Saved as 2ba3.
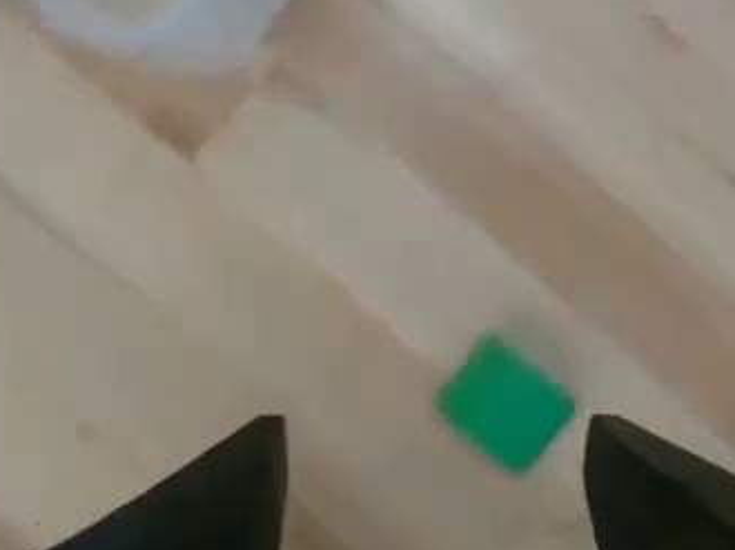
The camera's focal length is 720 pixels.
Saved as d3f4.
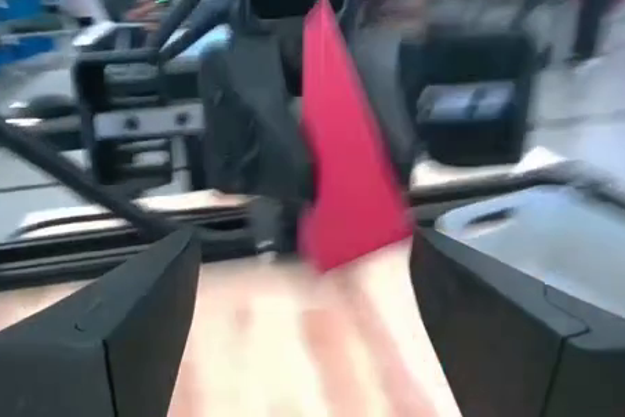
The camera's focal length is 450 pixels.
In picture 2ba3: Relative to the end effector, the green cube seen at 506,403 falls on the right.
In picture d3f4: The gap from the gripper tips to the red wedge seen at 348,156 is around one inch.
